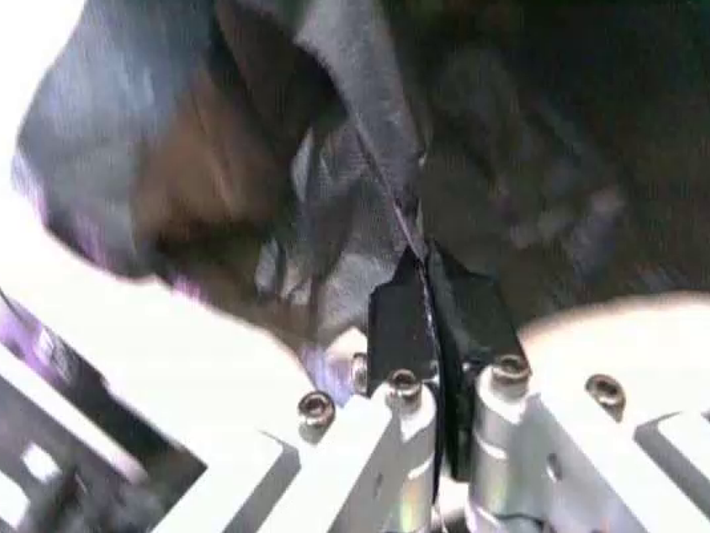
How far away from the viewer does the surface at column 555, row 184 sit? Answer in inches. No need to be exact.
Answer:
10in
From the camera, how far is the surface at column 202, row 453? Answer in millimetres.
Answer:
677mm
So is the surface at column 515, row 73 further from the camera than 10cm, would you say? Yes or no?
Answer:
yes
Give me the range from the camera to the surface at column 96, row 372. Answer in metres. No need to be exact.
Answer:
0.66m
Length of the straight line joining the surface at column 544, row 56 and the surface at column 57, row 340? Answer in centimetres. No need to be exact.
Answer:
71cm
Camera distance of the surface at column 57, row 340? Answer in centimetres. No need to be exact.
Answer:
66cm
